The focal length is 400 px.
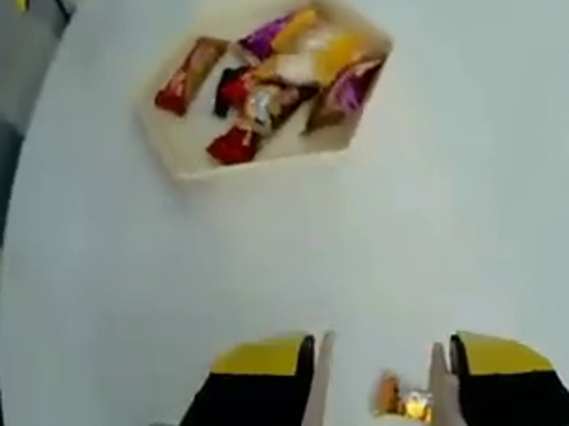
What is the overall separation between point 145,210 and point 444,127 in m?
0.240

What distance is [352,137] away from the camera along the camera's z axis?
25.2cm

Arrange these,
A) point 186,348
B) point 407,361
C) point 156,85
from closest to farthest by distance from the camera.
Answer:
point 407,361 → point 186,348 → point 156,85

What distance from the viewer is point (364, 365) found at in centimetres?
22.7

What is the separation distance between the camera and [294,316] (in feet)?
0.806

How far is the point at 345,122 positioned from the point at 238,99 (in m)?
0.085

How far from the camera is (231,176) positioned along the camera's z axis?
0.293 meters

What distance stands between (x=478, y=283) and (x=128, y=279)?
0.793 ft

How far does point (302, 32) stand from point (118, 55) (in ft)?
0.668

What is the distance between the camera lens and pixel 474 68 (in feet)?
1.005

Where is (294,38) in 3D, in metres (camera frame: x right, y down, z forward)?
(0.004, -0.146, 0.312)

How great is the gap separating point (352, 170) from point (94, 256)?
0.209 meters

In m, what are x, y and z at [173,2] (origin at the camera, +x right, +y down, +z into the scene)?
(-0.140, -0.230, 0.398)

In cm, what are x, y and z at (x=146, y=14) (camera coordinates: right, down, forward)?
(-17.0, -21.6, 39.7)

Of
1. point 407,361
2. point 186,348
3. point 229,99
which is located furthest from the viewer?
point 229,99

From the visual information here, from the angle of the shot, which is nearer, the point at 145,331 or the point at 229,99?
the point at 145,331

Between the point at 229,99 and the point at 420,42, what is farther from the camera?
the point at 420,42

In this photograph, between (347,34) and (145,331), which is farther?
(347,34)

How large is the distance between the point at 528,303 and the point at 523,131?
0.472 feet

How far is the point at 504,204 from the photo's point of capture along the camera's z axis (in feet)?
0.828

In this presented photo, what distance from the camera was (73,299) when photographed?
271 mm

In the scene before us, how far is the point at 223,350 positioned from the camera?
24.3 cm

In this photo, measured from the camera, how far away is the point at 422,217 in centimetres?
25.9
